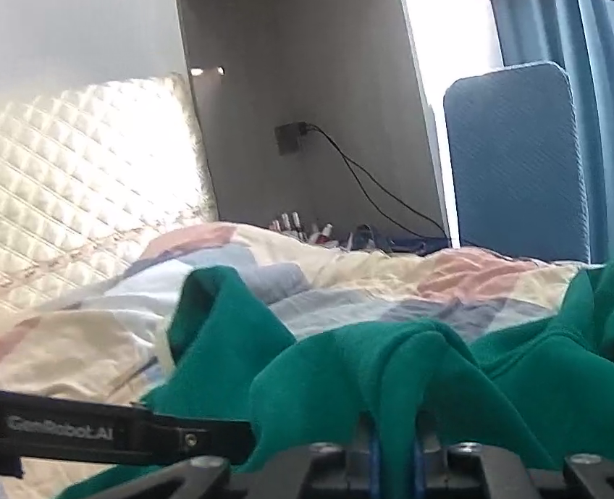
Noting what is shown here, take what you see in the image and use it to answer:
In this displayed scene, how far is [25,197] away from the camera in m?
1.016

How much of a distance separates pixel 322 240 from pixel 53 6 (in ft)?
3.411

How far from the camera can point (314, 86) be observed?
1655 millimetres

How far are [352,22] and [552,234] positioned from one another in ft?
2.788

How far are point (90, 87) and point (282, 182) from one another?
0.700 metres

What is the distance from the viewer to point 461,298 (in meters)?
0.732

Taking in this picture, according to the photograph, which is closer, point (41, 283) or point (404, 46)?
point (41, 283)

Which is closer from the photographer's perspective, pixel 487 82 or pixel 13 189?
pixel 13 189

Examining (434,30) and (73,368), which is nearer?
(73,368)

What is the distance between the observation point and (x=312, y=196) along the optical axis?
1758 millimetres

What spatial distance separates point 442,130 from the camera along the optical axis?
4.927ft

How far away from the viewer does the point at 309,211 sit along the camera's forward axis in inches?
69.28

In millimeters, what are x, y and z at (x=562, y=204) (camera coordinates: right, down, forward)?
(655, -128, 1283)

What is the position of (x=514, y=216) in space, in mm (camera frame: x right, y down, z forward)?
(555, -95, 1375)

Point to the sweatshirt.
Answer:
(402,368)

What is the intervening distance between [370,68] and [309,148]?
13.12 inches

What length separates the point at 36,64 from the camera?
1.208 meters

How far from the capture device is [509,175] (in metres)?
1.372
